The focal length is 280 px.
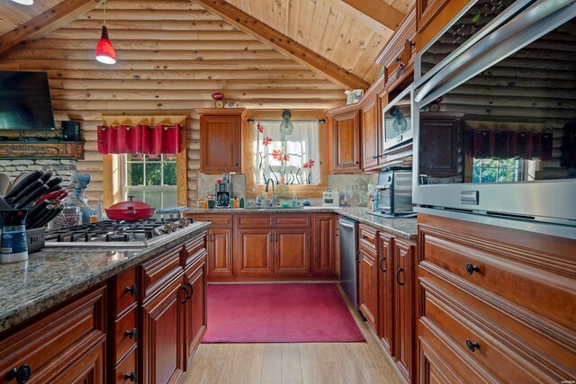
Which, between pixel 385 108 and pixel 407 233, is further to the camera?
pixel 385 108

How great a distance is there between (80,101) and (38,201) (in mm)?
3925

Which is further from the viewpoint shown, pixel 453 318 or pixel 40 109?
pixel 40 109

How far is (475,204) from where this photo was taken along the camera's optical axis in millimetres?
866

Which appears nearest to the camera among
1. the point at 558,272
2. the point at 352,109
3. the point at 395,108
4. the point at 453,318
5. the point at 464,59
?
the point at 558,272

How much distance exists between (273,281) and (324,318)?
112cm

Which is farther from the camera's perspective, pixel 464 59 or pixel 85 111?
pixel 85 111

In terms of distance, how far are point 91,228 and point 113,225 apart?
0.54 ft

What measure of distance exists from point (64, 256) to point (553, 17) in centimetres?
152

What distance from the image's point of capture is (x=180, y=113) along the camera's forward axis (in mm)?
4223

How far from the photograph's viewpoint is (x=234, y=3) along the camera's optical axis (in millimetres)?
3943

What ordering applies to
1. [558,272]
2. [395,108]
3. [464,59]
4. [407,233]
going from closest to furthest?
[558,272]
[464,59]
[407,233]
[395,108]

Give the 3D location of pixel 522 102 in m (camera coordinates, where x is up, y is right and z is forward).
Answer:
(0.22, 0.59, 0.71)

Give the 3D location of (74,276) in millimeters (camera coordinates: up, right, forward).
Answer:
(-228, -577, 756)

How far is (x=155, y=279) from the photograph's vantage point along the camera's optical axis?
121 centimetres

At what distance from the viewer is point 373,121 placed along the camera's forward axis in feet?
9.77

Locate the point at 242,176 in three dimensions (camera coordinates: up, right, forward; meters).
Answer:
(0.23, -0.68, 4.17)

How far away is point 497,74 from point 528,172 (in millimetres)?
289

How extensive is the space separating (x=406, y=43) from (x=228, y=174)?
8.93ft

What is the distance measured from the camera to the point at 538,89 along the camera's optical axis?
0.66 meters

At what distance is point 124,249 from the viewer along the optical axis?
110 centimetres

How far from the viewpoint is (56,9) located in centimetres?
396

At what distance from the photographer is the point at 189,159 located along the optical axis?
4227 mm
